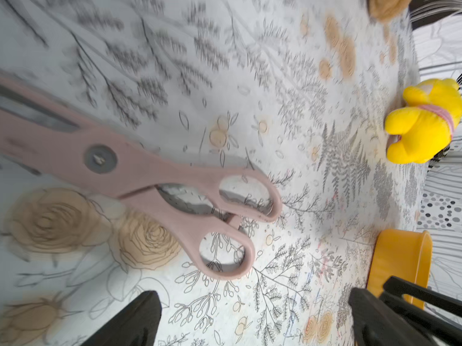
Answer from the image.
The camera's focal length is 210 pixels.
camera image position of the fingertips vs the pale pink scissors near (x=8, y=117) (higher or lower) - lower
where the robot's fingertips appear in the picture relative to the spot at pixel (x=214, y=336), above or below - above
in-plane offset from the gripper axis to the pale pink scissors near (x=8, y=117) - 9 cm left, 7 cm up
